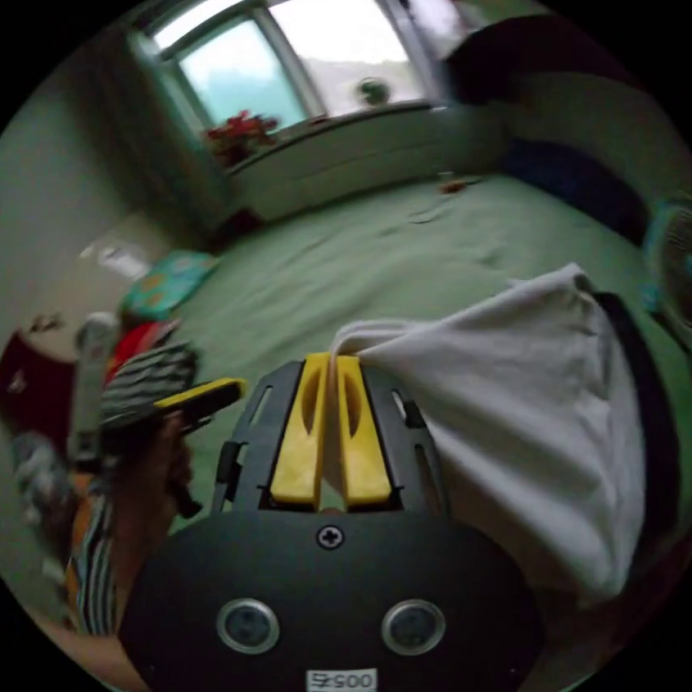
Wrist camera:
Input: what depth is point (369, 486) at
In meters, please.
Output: That's 0.059 meters.
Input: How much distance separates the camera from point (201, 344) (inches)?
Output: 28.3 inches or so.
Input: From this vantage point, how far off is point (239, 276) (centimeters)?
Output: Its depth is about 100.5 centimeters.
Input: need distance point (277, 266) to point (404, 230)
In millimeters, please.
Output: Around 518 millimeters.
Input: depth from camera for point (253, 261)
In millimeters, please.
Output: Maybe 1072 millimeters.
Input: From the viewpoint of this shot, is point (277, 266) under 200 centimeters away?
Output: Yes.
